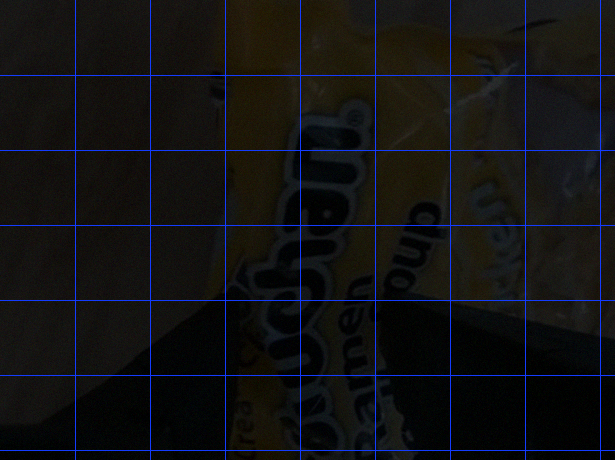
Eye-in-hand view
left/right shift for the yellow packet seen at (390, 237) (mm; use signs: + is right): 13
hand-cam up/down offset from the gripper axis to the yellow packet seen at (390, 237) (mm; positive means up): 20
